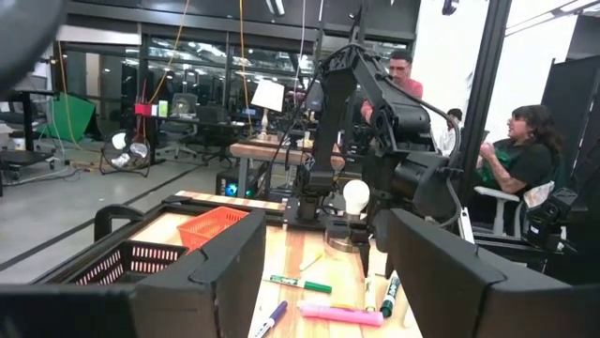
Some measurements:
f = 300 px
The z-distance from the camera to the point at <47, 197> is 299.0 cm.
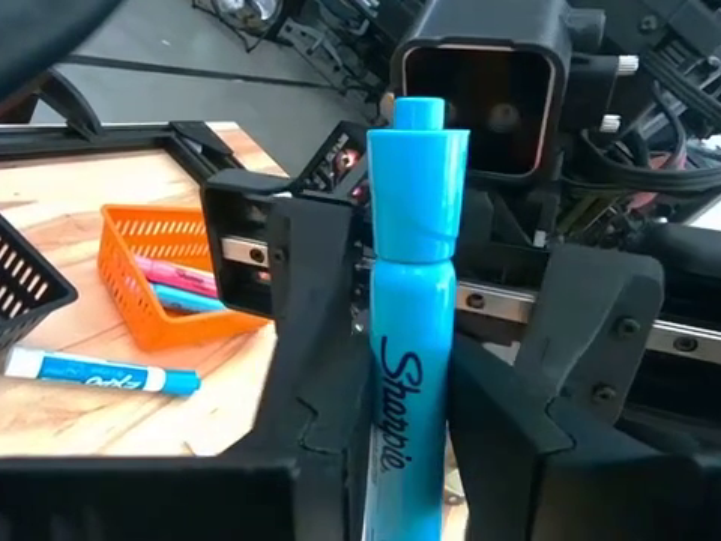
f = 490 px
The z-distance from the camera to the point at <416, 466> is 9.2 cm.
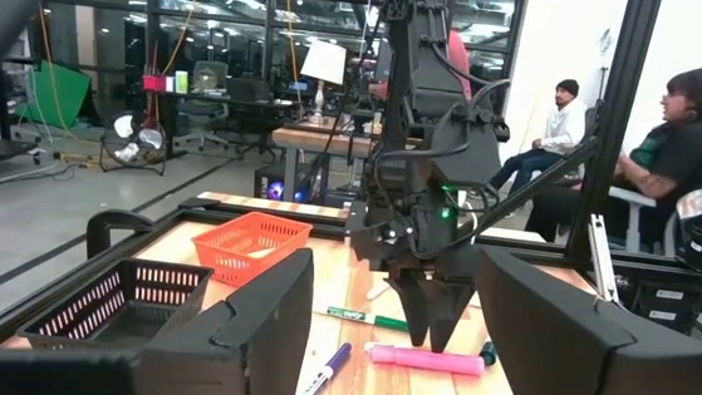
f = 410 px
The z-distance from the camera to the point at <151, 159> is 393.8 cm.
